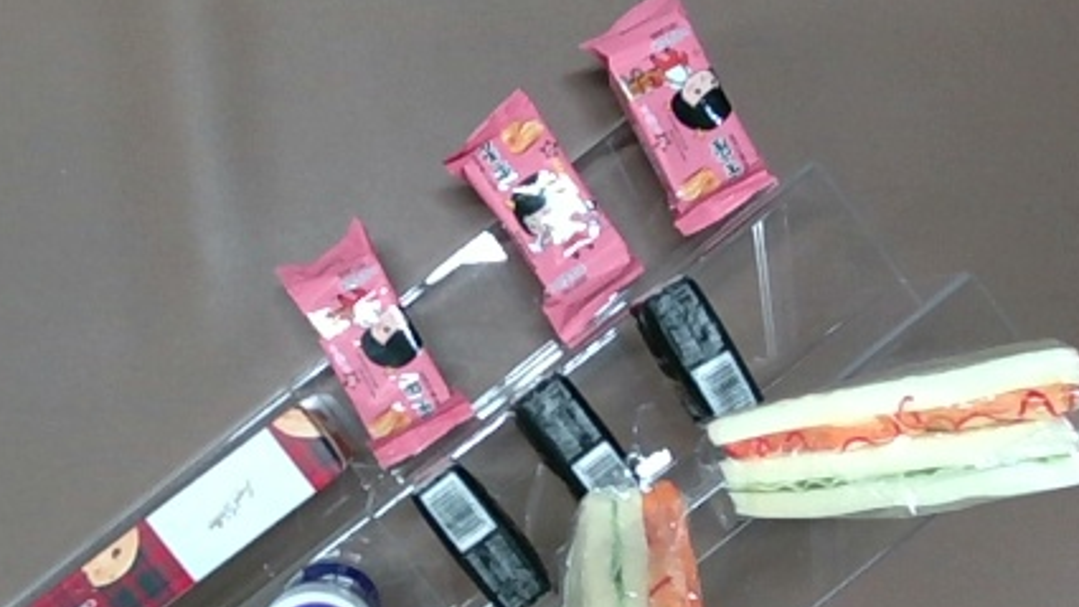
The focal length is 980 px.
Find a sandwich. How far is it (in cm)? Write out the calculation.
Pixel: (1009, 422)
Edge pixels: (907, 375), (934, 512)
Size in the image = sqrt((934 - 907)^2 + (512 - 375)^2) = 140 px
True size: about 5.4 cm
Distance from the camera = focal length * true size / size in the image = 980 * 5.4 / 140 = 37.8 cm
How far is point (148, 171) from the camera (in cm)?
57.7
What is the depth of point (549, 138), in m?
0.52
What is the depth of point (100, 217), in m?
0.58
